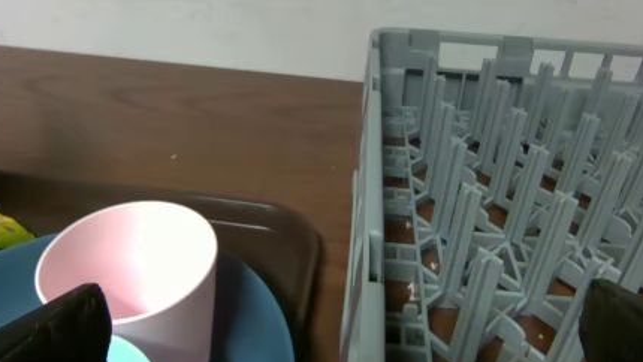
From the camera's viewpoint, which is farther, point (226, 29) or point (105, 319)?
point (226, 29)

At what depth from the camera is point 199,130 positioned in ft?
1.607

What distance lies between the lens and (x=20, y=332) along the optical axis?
74 mm

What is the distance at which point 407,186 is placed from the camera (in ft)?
1.313

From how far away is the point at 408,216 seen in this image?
1.211 feet

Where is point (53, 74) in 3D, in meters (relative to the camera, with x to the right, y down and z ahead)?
(-0.329, -0.131, 0.591)

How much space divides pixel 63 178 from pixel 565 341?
1.250ft

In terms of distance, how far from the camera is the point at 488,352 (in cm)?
27.6

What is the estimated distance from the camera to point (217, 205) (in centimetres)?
37.8

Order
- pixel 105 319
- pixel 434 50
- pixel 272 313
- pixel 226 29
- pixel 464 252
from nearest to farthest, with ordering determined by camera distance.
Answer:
pixel 105 319 → pixel 272 313 → pixel 464 252 → pixel 434 50 → pixel 226 29

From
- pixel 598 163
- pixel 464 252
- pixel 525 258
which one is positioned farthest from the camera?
pixel 598 163

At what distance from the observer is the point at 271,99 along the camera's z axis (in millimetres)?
555

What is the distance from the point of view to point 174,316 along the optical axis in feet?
0.663

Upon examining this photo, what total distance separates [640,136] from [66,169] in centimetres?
53.0

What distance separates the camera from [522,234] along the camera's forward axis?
0.340 m

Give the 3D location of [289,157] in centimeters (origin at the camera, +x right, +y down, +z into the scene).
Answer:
(-3.0, -2.2, 45.6)

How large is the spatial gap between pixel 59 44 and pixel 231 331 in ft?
1.811

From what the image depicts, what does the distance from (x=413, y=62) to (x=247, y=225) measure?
0.237 metres

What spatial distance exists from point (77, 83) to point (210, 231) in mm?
438

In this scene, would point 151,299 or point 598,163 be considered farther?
point 598,163

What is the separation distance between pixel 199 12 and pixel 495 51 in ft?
1.161

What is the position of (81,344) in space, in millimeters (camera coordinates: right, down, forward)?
(-42, 29, 88)

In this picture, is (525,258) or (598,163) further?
(598,163)
